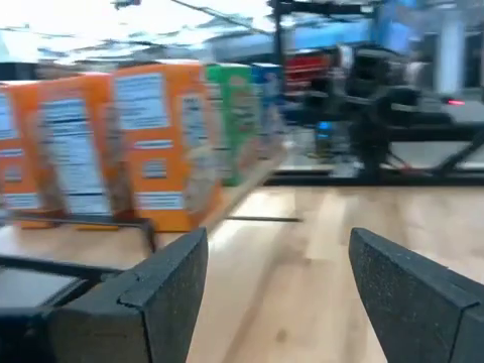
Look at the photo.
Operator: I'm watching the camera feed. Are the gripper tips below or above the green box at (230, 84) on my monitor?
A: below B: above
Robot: A
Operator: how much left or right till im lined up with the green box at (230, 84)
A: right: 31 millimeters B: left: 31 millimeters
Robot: B
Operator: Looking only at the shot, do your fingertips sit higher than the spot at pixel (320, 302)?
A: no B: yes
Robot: B
